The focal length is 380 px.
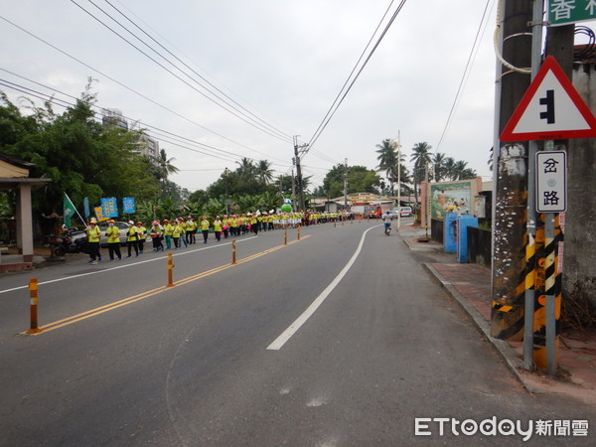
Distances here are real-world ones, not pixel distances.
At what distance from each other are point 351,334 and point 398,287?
3836 millimetres

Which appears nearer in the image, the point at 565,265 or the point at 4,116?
the point at 565,265

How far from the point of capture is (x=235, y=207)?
1569 inches

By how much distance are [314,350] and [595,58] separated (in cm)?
612

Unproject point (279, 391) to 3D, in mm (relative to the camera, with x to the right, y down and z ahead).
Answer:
(-185, 1695, 3816)

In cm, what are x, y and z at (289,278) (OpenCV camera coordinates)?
(-22, 147, 1008)

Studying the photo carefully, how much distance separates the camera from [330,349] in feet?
16.3

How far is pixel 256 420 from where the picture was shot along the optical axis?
10.8 ft

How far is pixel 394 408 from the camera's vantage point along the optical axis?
11.4ft

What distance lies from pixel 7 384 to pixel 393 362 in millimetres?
4337

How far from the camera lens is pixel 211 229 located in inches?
1384

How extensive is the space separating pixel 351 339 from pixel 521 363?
2074mm

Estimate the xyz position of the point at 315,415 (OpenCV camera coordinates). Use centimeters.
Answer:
(15, 170, 336)

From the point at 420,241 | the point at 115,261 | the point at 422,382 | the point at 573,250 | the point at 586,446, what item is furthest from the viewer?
the point at 420,241

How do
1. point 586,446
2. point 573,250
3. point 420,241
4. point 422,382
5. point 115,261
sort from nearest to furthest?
point 586,446 → point 422,382 → point 573,250 → point 115,261 → point 420,241

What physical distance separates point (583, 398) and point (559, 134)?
8.48 ft

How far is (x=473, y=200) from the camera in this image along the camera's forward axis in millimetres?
27047

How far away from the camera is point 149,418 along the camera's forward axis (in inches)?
133

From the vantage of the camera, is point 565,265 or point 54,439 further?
point 565,265

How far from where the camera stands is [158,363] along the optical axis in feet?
15.1

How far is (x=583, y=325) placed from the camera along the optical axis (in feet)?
17.9

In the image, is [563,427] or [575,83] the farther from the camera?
[575,83]

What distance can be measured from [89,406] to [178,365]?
1.07 m
